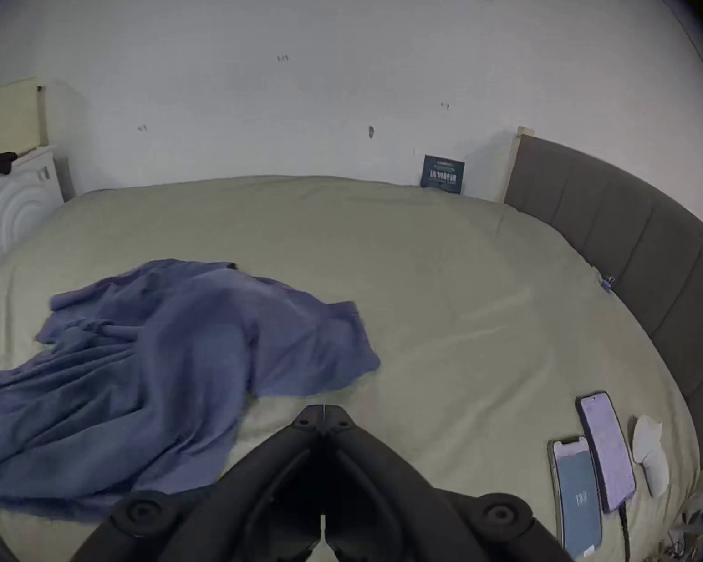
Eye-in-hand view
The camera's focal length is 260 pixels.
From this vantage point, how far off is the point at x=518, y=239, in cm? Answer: 57.1 cm
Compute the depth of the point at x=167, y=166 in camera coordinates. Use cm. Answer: 86.5 cm
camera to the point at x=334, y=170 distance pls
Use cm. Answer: 95.3 cm
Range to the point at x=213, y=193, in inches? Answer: 26.9 in
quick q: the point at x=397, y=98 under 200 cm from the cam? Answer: yep
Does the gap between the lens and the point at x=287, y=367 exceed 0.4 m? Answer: nope
